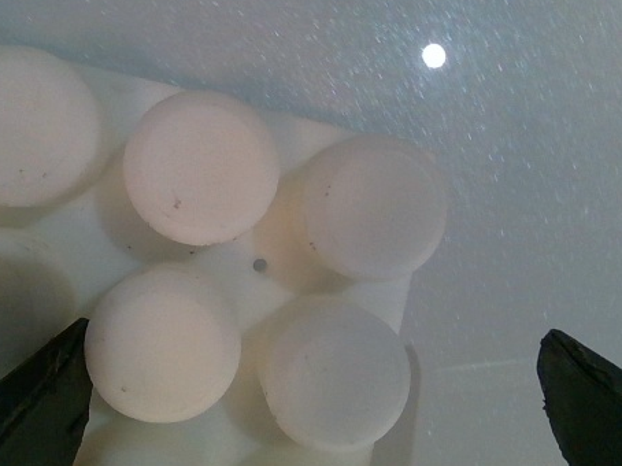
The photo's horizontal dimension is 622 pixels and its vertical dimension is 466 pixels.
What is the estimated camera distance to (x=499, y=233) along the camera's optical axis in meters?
0.139

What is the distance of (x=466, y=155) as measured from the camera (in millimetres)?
135

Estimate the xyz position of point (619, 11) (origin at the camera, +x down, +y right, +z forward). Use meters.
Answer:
(-0.055, 0.076, 0.140)

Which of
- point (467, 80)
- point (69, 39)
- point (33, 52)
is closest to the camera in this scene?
point (33, 52)

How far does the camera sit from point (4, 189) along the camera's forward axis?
3.29 inches

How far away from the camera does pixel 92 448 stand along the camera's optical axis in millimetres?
97

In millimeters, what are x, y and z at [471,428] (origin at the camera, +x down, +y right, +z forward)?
(48, 40, 139)

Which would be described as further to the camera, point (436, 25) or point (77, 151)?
point (436, 25)

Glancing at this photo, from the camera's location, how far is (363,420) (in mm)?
98

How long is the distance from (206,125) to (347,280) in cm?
4.6

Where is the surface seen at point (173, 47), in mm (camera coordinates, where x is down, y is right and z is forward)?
(-41, -30, 117)

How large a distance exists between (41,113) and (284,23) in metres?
0.061

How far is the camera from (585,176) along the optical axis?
143mm

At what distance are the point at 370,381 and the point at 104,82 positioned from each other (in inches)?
2.99

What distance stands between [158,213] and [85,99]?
0.87 inches

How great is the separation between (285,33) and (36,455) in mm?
97

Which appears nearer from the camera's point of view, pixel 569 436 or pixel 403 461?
pixel 569 436

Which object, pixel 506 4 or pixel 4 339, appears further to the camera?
pixel 506 4

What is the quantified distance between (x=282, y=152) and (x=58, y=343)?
0.186ft

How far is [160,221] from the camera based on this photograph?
0.088 metres

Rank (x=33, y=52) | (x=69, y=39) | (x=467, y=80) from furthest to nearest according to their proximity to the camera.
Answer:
1. (x=467, y=80)
2. (x=69, y=39)
3. (x=33, y=52)

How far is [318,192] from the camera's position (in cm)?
9.7

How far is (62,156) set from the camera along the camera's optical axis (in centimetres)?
8.5
